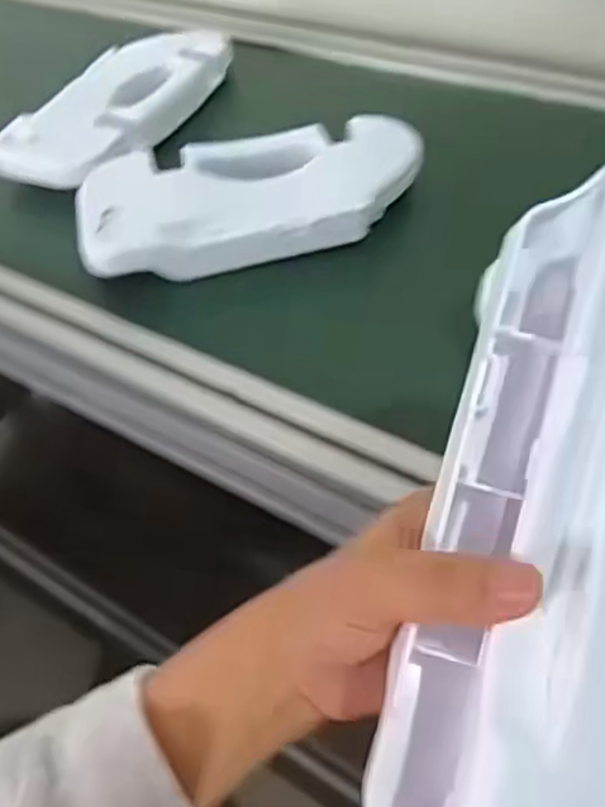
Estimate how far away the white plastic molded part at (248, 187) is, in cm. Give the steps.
Edge pixels: (76, 231), (417, 174)
Real span ≈ 26.4 cm
Span in the image = √((417 - 76)² + (231 - 174)²) = 346 px
Focal length ≈ 730 px
Depth = focal length × real span / span in the image = 730 × 26.4 / 346 = 55.7 cm
